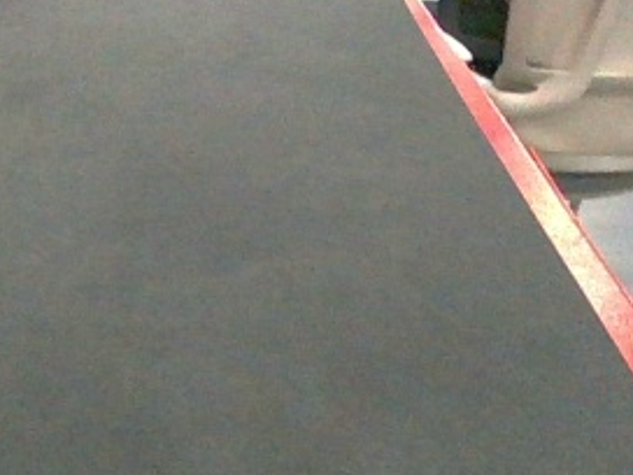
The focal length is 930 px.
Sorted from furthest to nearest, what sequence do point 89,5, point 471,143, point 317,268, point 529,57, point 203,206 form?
point 529,57 > point 89,5 > point 471,143 > point 203,206 > point 317,268

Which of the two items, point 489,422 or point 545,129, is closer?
point 489,422

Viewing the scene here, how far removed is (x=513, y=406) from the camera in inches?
19.62

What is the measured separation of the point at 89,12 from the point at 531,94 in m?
0.810

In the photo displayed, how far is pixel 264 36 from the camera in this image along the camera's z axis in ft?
3.769

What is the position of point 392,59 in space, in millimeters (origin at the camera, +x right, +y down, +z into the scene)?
(82, -198, 1088)

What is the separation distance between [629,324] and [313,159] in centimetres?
31.6

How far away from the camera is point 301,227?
2.252 ft

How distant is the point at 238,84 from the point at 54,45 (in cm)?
25.3

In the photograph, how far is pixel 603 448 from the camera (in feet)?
1.547

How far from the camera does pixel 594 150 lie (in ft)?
5.863

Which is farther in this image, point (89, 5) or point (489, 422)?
point (89, 5)

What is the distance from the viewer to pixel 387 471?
0.440 meters

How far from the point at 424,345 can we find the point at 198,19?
0.772 metres

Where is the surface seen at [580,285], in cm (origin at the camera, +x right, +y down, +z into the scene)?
(17.1, 3.3, 63.3)

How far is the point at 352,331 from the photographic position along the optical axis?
55.7 centimetres

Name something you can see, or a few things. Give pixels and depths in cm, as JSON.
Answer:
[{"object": "red edge strip", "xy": [617, 329], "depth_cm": 58.3}, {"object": "pale office chair", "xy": [629, 33], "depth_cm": 163.5}]

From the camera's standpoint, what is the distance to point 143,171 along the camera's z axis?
76.7cm
